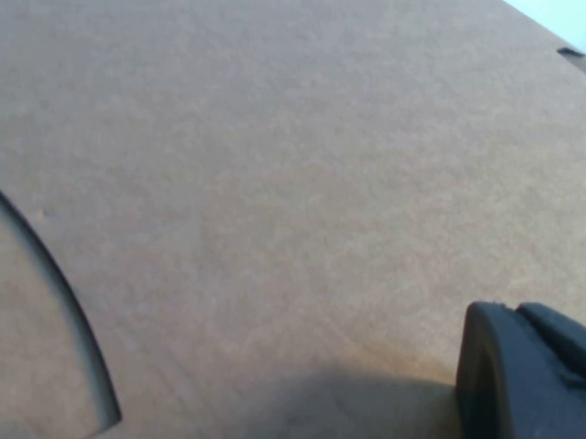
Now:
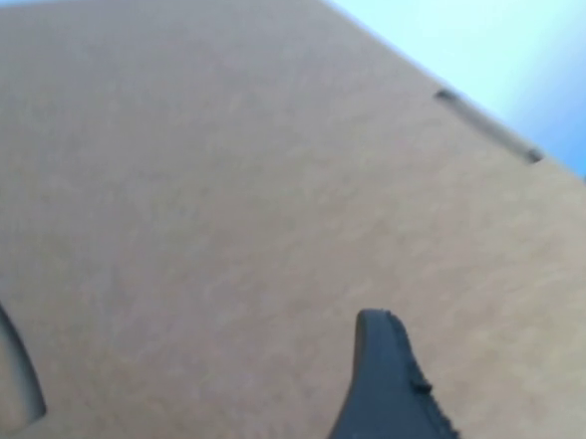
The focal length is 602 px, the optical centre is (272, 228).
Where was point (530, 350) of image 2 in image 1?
out of view
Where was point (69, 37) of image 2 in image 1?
out of view
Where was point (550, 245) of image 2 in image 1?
out of view
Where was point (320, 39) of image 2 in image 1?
out of view
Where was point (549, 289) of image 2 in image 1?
out of view
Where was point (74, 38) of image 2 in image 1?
out of view
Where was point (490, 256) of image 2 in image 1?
out of view
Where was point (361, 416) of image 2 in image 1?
on the gripper
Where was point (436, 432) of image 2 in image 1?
on the gripper
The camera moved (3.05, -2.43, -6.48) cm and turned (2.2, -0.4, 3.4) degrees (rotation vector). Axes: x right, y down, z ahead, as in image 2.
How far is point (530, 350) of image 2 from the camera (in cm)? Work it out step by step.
Match in image 1: out of view, so can't triangulate
Depth ~ 25.6 cm
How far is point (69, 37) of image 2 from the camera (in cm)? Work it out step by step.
Match in image 1: out of view, so can't triangulate
Depth ~ 36.1 cm
